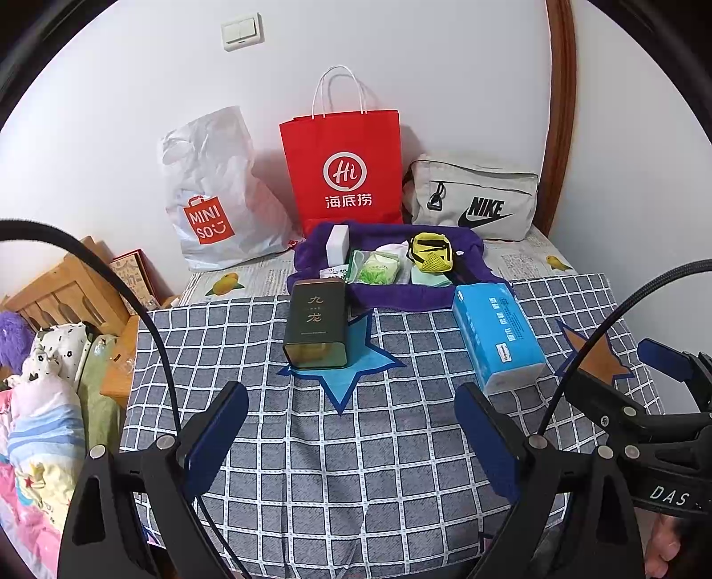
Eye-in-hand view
Question: Which way, left or right, should the purple towel seen at [400, 294] be dragged across the image to reach the Miniso plastic bag seen at [213, 196]?
Answer: left

Question: For the grey Nike bag seen at [473, 201] to reach the blue tissue pack, which depth direction relative to the camera is needed: farther or closer?
Answer: closer

Question: With respect to the camera, is the dark green tin seen at [317, 324] moved farther or closer when it's brought to the grey Nike bag seen at [473, 201]?
Answer: farther

Question: Image question: is the red paper bag seen at [345, 169] up or down from the blue tissue pack?
Answer: up

